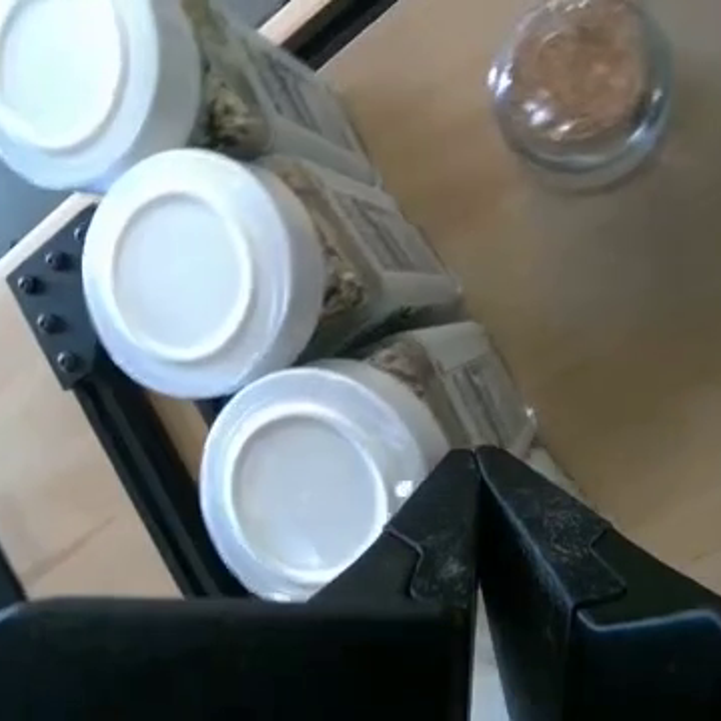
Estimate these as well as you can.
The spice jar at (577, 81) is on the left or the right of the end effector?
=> Right
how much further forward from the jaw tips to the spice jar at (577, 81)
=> 5.3 cm
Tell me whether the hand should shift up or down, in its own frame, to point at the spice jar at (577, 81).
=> Up
